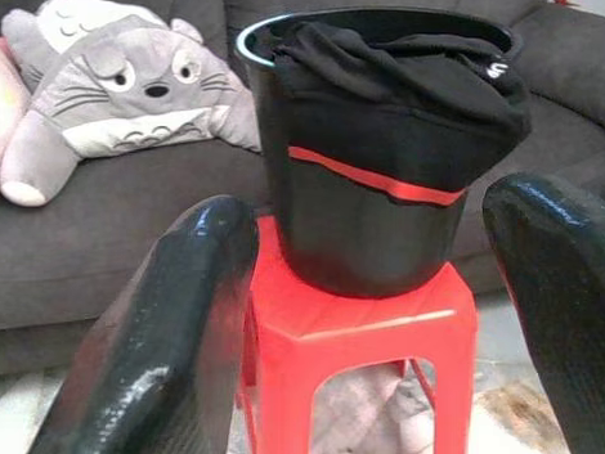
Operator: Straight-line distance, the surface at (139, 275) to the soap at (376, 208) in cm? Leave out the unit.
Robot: Not found.
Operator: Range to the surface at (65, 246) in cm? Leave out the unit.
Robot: 82.4
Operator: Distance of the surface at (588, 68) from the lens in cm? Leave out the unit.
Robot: 107.3
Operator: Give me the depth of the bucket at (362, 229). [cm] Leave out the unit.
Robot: 54.3
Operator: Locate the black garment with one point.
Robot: (393, 81)
